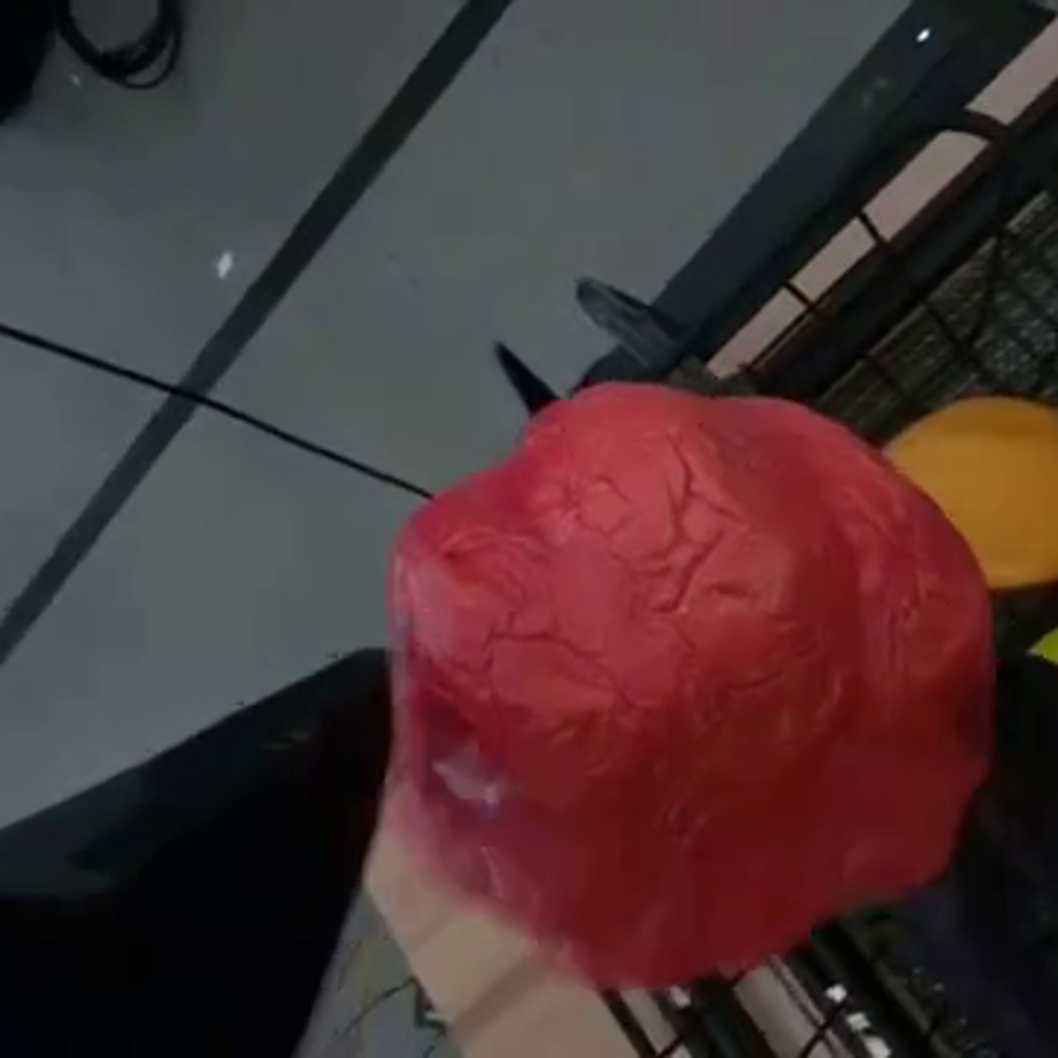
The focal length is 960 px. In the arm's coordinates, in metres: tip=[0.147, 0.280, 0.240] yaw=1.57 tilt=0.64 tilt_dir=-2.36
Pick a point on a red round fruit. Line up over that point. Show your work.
Red round fruit: at (692, 677)
Where the gripper would land: (714, 703)
Offset right in the picture ≈ 0.004 m
Offset up in the picture ≈ 0.004 m
Picture right, in the arm's axes = (cos(yaw), sin(yaw)) = (cos(1.57), sin(1.57)) = (0.001, 1.000)
Picture up, in the arm's axes = (-sin(yaw), cos(yaw)) = (-1.000, 0.001)
Move = offset right × picture right + offset up × picture up = 0.004 × (0.001, 1.000) + 0.004 × (-1.000, 0.001) = (-0.004, 0.004) m
New position = tip + move = (0.147, 0.280) + (-0.004, 0.004) = (0.143, 0.284) m
Distance to move = √((-0.004)² + 0.004²) = 0.006 m
Already lined up (within 0.02 m)? 0.006 < 0.02, so yes
